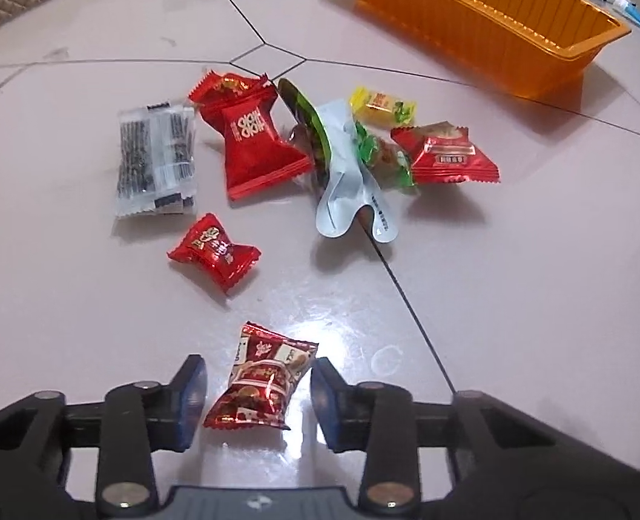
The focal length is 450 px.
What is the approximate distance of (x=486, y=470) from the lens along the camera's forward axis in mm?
65

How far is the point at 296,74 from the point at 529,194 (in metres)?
0.195

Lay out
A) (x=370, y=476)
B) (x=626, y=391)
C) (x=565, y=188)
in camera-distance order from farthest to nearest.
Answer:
(x=565, y=188) > (x=626, y=391) > (x=370, y=476)

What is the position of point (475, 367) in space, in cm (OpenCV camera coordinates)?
(7.5, 5.1, 20.3)

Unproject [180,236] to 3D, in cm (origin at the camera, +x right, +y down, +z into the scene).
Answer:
(-7.4, -1.2, 23.2)

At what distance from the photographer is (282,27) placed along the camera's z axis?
380 millimetres

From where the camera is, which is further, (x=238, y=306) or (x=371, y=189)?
(x=371, y=189)

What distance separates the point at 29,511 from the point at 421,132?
25.5 cm

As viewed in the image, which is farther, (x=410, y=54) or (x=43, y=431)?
(x=410, y=54)

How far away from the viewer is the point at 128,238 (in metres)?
0.229

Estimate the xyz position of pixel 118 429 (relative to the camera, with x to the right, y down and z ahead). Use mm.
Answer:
(-37, 33, 75)

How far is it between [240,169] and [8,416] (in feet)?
0.628

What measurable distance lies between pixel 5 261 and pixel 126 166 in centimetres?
9.1

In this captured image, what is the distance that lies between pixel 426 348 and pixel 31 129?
1.014 feet

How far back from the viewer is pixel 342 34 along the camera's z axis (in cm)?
37.7

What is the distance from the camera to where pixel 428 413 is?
3.79 inches

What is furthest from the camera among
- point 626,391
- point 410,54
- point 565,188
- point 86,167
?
point 410,54

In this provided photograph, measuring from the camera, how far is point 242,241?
0.766 ft

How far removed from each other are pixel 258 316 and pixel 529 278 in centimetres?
15.1

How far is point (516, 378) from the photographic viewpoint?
0.201 m

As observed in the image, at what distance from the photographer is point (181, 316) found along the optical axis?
206 mm

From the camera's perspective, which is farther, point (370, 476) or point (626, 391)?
point (626, 391)

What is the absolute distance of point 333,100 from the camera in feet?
1.029
